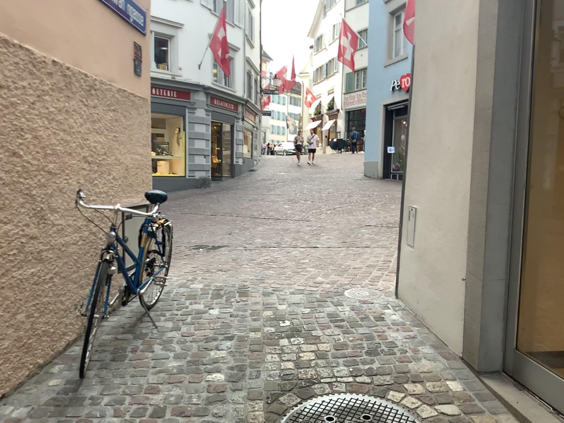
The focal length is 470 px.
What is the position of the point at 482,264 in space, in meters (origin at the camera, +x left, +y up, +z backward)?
(-1.09, -0.28, -2.49)

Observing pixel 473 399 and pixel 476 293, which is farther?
pixel 476 293

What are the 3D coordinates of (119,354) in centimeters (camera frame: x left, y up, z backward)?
(96, -87, -283)

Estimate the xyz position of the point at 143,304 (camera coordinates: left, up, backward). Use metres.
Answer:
(0.99, -0.68, -3.44)

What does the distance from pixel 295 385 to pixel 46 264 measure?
160cm

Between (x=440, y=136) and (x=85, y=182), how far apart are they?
238 centimetres

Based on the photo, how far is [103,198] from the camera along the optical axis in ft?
11.3

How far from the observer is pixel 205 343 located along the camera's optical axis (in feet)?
9.81

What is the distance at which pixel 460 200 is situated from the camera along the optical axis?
270 cm

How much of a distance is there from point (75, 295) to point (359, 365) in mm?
1875

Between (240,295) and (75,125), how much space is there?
70.8 inches

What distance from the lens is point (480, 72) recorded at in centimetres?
244

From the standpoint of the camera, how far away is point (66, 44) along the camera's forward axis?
9.61 feet

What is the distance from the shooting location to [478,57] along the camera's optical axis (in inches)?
97.2

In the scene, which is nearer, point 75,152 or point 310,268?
point 75,152

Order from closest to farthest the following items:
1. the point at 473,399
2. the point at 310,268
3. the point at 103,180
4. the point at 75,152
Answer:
the point at 473,399
the point at 75,152
the point at 103,180
the point at 310,268

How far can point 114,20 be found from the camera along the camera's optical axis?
3.63 meters

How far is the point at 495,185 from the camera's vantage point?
2451mm

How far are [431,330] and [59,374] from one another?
2.28 metres

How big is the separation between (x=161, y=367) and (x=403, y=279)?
1.89 meters

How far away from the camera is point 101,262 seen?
2.65 metres

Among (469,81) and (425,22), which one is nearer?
(469,81)

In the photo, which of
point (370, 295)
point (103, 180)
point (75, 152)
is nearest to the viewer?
point (75, 152)
